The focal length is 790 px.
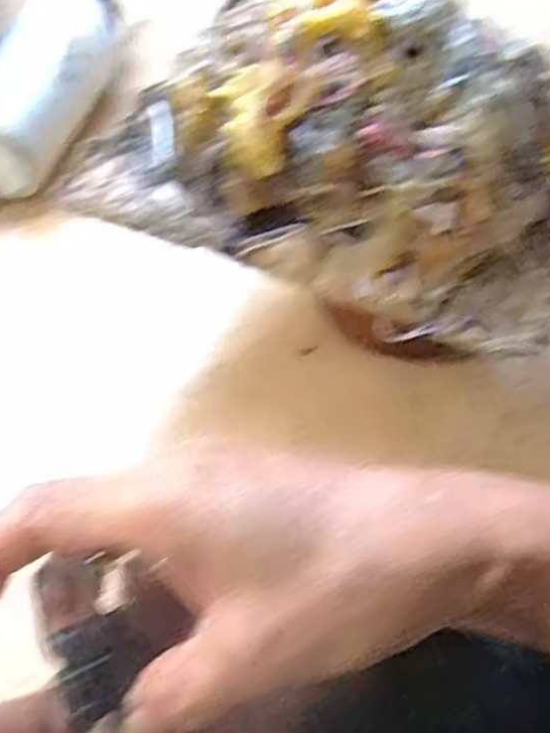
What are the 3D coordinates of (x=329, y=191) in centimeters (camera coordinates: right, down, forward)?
(1.6, -5.2, 23.9)

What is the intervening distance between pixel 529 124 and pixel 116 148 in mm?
135

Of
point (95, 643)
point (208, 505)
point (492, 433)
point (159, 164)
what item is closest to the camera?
point (208, 505)

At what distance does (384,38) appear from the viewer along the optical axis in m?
0.22

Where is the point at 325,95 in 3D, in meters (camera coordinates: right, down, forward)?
(0.014, -0.076, 0.227)

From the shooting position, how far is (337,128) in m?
0.23

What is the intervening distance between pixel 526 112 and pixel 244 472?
137mm

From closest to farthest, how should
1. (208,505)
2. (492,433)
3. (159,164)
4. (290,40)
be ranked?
1. (208,505)
2. (290,40)
3. (159,164)
4. (492,433)

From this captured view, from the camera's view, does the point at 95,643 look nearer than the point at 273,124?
Yes

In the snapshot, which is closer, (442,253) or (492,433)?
(442,253)

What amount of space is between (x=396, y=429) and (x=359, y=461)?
19mm

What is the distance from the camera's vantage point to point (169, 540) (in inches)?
6.93

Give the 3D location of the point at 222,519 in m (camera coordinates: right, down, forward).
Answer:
(-0.012, 0.034, 0.172)

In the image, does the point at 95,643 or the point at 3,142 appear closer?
the point at 95,643

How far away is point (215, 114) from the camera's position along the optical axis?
0.25m

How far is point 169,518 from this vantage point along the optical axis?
175mm

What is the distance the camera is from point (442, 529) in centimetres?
17.2

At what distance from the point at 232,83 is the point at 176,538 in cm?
13.8

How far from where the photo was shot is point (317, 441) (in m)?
0.30

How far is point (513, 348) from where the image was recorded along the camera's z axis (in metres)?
0.24

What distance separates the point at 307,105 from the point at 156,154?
67 millimetres

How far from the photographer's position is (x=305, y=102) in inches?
8.98

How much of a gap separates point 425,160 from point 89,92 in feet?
0.66
